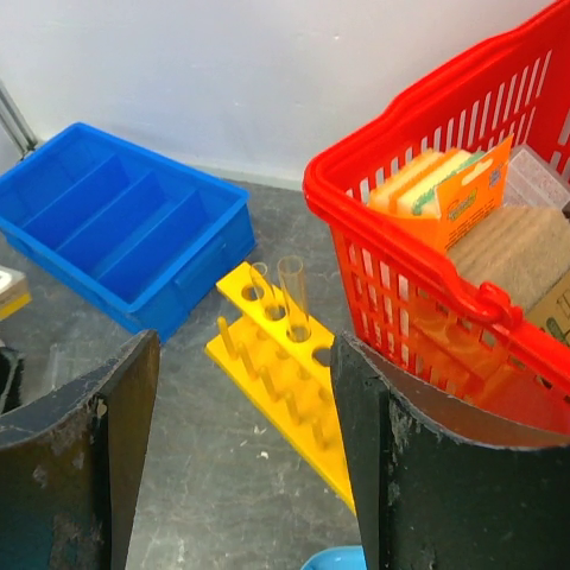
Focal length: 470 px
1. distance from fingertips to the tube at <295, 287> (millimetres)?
Approximately 203 millimetres.
